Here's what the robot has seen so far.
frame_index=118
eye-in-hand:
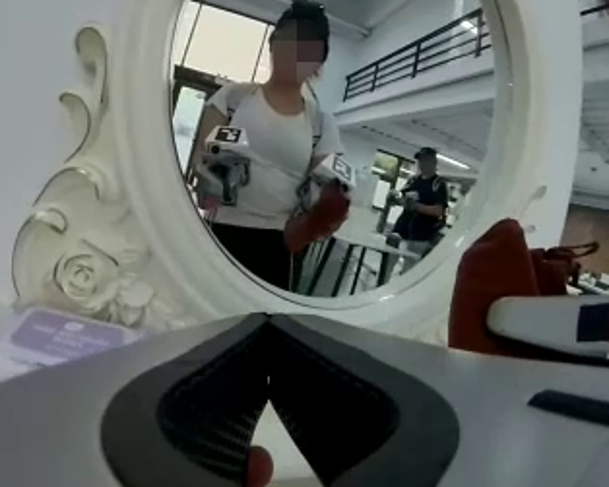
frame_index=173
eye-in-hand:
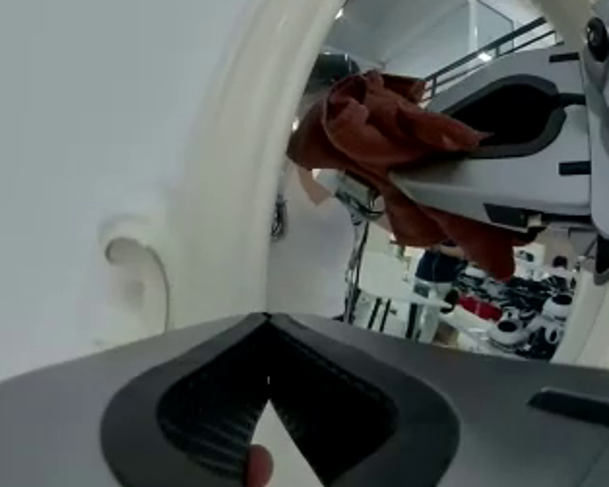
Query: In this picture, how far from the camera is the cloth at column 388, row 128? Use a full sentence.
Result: The cloth at column 388, row 128 appears at a camera distance of 12.2 cm.
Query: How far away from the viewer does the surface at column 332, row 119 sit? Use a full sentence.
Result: Along the camera's viewing axis, the surface at column 332, row 119 is 12.2 cm out.
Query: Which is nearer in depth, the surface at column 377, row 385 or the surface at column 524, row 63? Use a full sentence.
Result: Comparing the surface at column 377, row 385 and the surface at column 524, row 63, the smaller distance from the camera belongs to the surface at column 377, row 385.
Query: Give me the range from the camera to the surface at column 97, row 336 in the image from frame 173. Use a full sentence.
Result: The surface at column 97, row 336 in the image from frame 173 sits 14.3 cm from the camera.
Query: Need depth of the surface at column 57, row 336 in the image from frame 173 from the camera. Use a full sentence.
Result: From where the picture was taken, the surface at column 57, row 336 in the image from frame 173 is about 13.9 cm away.
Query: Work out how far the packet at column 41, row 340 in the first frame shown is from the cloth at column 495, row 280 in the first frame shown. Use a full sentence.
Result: The segment joining the packet at column 41, row 340 in the first frame shown and the cloth at column 495, row 280 in the first frame shown has a length of 33.4 cm.
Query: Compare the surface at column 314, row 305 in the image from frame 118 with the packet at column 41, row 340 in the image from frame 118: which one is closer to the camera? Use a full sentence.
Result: Checking the surface at column 314, row 305 in the image from frame 118 against the packet at column 41, row 340 in the image from frame 118, the one with less depth is the packet at column 41, row 340 in the image from frame 118.
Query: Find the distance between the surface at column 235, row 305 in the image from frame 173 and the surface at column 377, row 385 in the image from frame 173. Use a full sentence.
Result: Taking depth into account, the surface at column 235, row 305 in the image from frame 173 and the surface at column 377, row 385 in the image from frame 173 are 9.3 cm apart.
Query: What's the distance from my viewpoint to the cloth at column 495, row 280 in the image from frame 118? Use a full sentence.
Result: From where the picture was taken, the cloth at column 495, row 280 in the image from frame 118 is about 18.0 cm away.
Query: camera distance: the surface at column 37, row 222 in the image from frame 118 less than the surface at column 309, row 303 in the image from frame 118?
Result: Yes.
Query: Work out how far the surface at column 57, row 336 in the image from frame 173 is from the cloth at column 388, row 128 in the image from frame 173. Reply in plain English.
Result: Straight-line distance, the surface at column 57, row 336 in the image from frame 173 to the cloth at column 388, row 128 in the image from frame 173: 21.1 cm.
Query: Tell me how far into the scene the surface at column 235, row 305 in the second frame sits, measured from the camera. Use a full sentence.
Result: The camera sees the surface at column 235, row 305 in the second frame at a depth of 15.1 cm.
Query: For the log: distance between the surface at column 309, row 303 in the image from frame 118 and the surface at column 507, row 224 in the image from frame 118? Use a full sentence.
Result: In the real scene, the surface at column 309, row 303 in the image from frame 118 and the surface at column 507, row 224 in the image from frame 118 are separated by 23.8 cm, point to point.
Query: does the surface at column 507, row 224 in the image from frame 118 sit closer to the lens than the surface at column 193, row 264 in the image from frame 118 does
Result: Yes.
